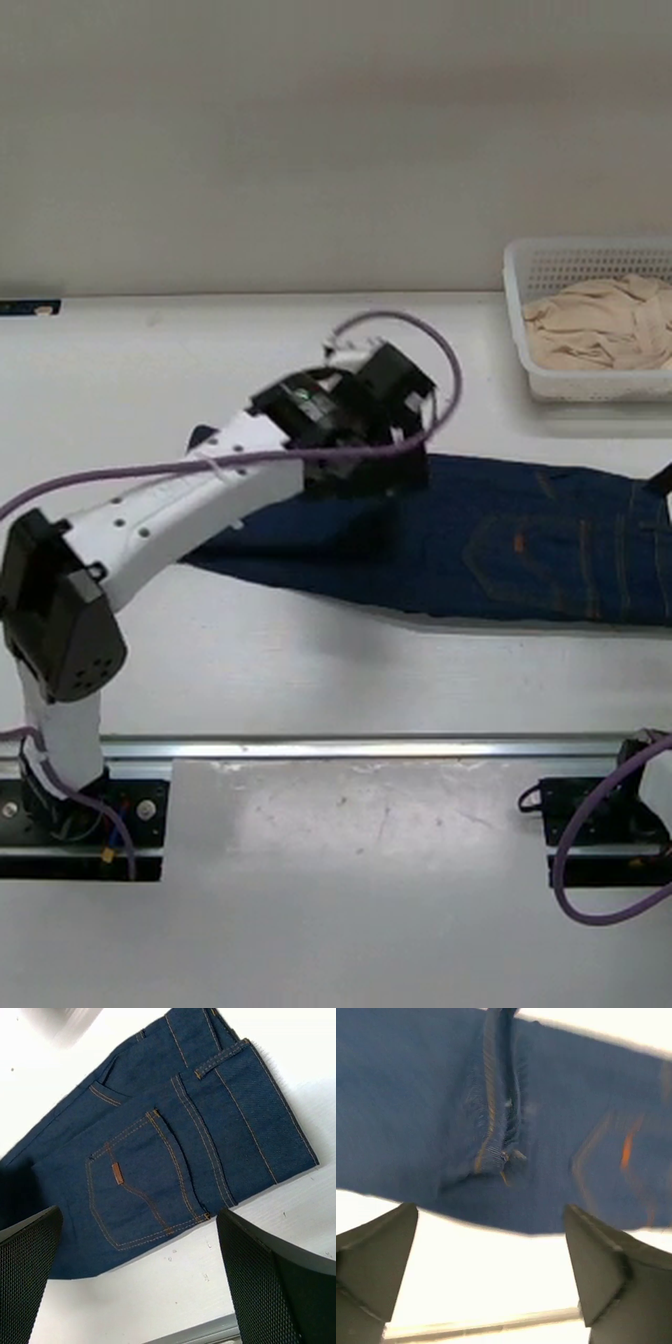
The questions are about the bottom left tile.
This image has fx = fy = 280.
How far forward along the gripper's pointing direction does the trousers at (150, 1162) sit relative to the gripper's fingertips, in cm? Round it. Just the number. 15
